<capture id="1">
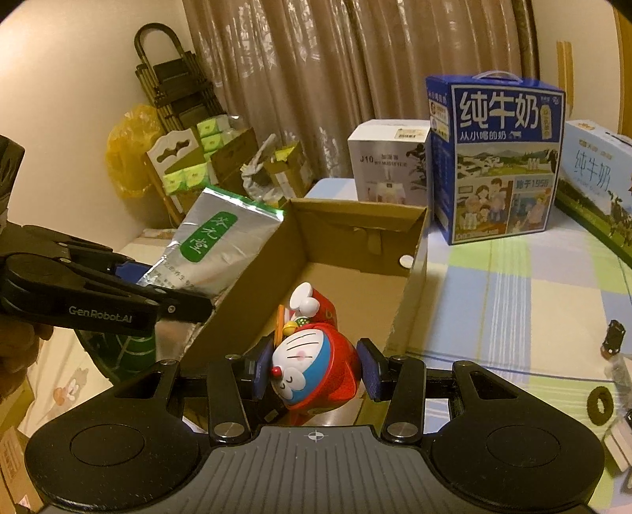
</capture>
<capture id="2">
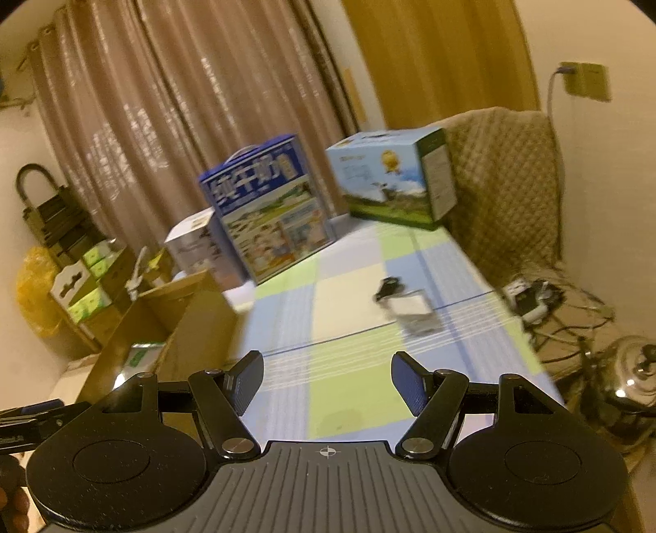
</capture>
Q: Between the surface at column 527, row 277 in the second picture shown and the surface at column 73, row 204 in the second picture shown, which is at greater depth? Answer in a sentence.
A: In terms of distance to the camera, between the surface at column 527, row 277 in the second picture shown and the surface at column 73, row 204 in the second picture shown the larger belongs to the surface at column 73, row 204 in the second picture shown.
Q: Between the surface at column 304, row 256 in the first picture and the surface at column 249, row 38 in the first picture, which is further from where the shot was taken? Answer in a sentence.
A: Of the surface at column 249, row 38 in the first picture and the surface at column 304, row 256 in the first picture, the one with the larger depth is the surface at column 249, row 38 in the first picture.
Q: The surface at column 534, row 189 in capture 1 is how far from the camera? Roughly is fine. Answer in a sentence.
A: The range from the camera to the surface at column 534, row 189 in capture 1 is 38 cm.
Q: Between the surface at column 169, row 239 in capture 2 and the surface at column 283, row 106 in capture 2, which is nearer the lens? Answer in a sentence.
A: Of the two, the surface at column 283, row 106 in capture 2 and the surface at column 169, row 239 in capture 2, the one nearest the camera is the surface at column 169, row 239 in capture 2.
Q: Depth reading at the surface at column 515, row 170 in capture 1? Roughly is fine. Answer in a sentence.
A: In camera coordinates, the surface at column 515, row 170 in capture 1 has a depth of 37 cm.
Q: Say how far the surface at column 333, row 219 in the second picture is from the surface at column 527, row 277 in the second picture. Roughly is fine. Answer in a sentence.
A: The surface at column 333, row 219 in the second picture and the surface at column 527, row 277 in the second picture are 62 cm apart.
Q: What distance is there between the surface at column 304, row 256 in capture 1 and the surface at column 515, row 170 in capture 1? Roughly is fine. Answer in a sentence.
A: The actual distance between the surface at column 304, row 256 in capture 1 and the surface at column 515, row 170 in capture 1 is close to 38 cm.
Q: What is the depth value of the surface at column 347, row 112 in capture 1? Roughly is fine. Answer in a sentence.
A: The estimated depth of the surface at column 347, row 112 in capture 1 from the camera is 140 cm.
